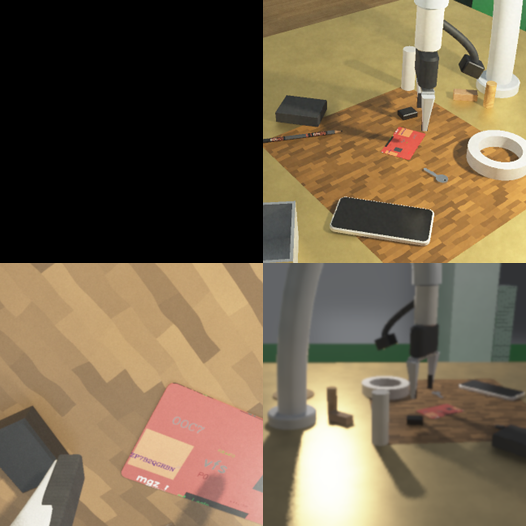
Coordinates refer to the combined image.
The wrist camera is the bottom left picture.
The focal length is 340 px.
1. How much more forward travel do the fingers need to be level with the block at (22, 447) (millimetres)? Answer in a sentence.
Along the tool axis, the block at (22, 447) sits beyond the tool tip by 26 millimetres.
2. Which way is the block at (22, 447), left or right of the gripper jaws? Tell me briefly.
The block at (22, 447) lies to the gripper's left.
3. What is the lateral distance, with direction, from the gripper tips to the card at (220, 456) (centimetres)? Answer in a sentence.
Measured left/right from the fingertips, the card at (220, 456) sits 1.8 centimetres right.
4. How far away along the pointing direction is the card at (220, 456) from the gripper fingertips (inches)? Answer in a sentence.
The card at (220, 456) lies ahead of the gripper tips, along the gripper axis, by 1.5 inches.
